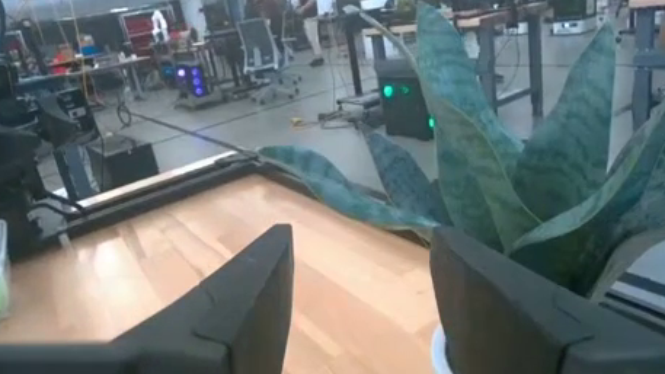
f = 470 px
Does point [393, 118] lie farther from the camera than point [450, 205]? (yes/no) Yes
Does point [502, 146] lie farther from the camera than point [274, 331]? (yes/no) Yes
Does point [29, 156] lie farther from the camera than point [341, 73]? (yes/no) No
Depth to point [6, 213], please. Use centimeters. 64.8 centimetres
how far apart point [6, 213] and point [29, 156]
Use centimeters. 21.3 centimetres
